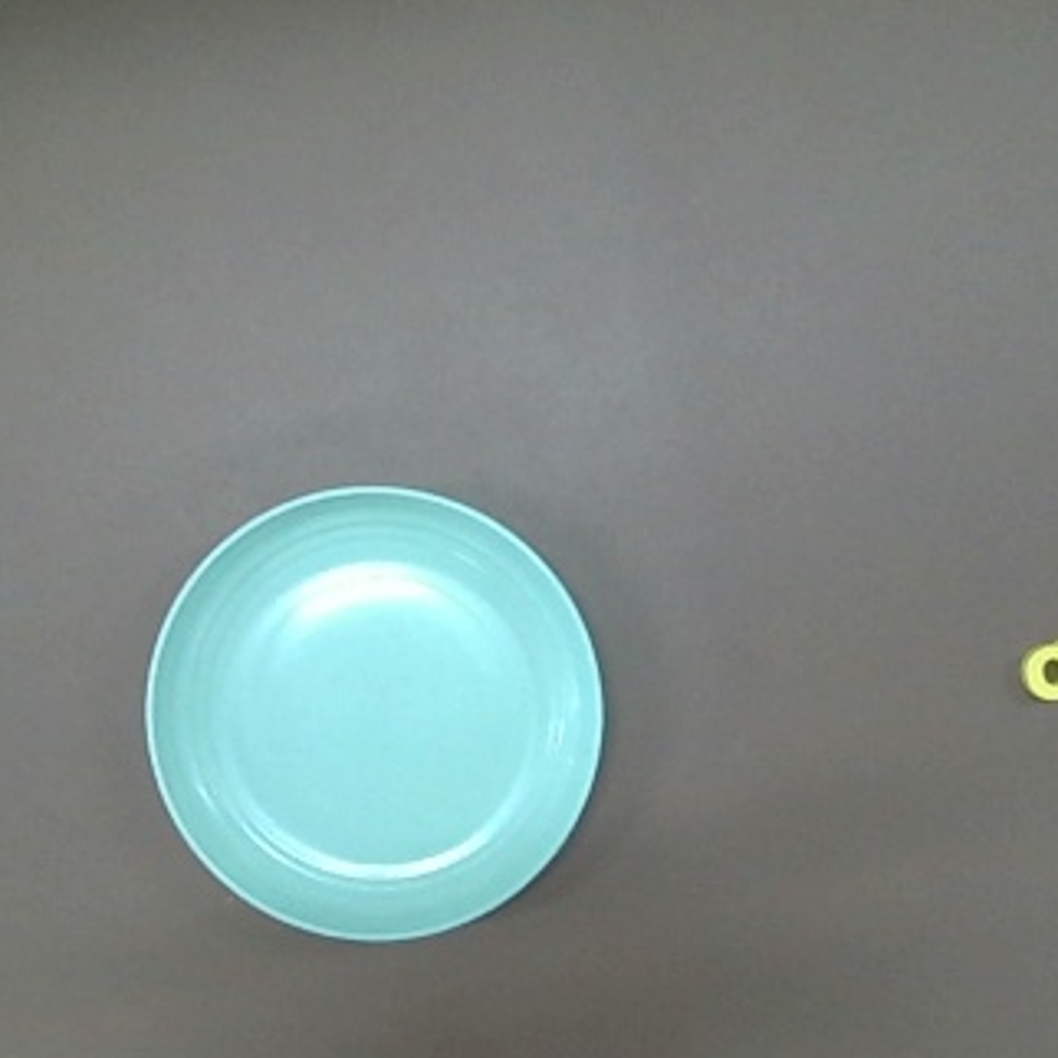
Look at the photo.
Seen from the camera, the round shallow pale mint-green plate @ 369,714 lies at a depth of 56.8 centimeters.
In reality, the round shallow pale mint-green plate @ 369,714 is 19.9 centimeters wide.
